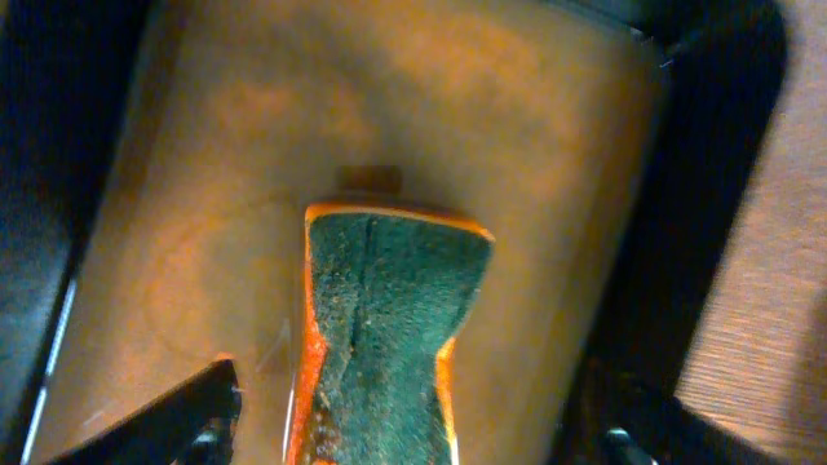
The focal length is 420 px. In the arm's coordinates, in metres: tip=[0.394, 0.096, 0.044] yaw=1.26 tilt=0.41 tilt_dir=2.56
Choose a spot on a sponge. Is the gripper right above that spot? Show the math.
Sponge: pixel (394, 260)
Spot straight below the gripper: (401, 345)
Error right in the picture ≈ -0.002 m
Error up in the picture ≈ 0.025 m
Picture right, in the arm's axes = (cos(yaw), sin(yaw)) = (cos(1.26), sin(1.26)) = (0.306, 0.952)
Picture up, in the arm's axes = (-sin(yaw), cos(yaw)) = (-0.952, 0.306)
Move = error right · picture right + error up · picture up = -0.002 · (0.306, 0.952) + 0.025 · (-0.952, 0.306) = (-0.024, 0.006) m
Target = tip + move = (0.394, 0.096) + (-0.024, 0.006) = (0.370, 0.102) m
Distance to move = √((-0.024)² + 0.006²) = 0.025 m
Lined up (within 0.02 m)? 0.025 ≥ 0.02, so no
